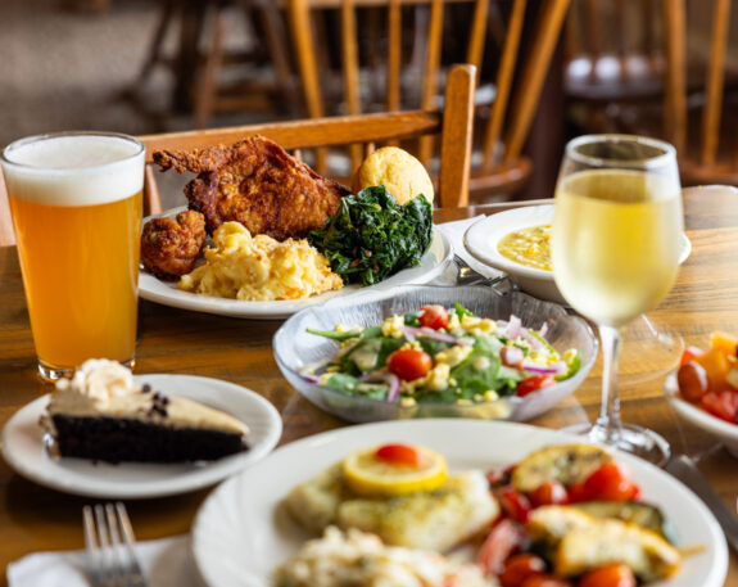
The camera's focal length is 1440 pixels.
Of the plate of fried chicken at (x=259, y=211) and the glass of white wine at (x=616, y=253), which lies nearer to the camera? The glass of white wine.
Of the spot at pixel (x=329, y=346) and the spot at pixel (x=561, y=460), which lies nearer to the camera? The spot at pixel (x=561, y=460).
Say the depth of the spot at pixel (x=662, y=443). 84.0 cm.
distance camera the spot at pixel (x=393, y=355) 87.6 cm.
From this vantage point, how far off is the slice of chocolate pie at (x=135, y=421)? 79.9 cm.
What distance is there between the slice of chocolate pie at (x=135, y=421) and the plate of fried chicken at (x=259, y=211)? 34.1 cm.
